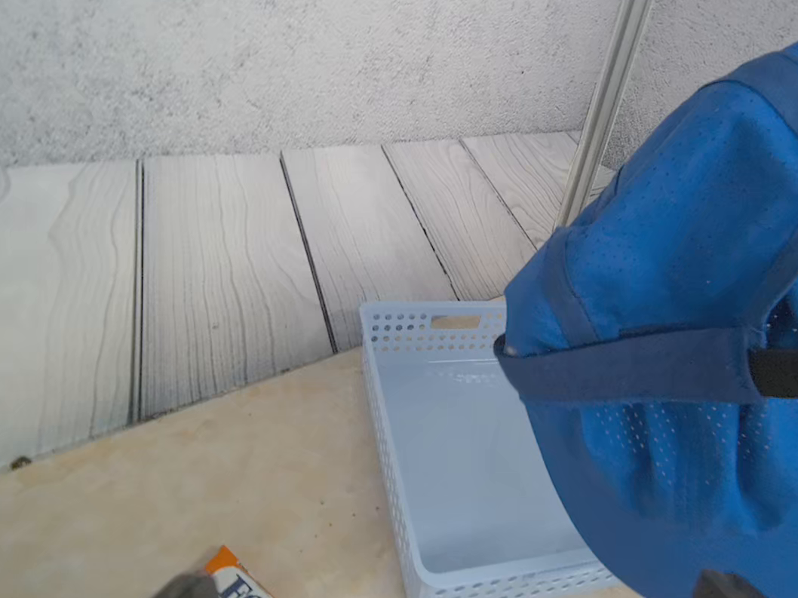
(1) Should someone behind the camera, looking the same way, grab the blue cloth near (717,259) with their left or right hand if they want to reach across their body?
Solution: Left
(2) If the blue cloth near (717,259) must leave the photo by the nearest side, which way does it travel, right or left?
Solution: Right
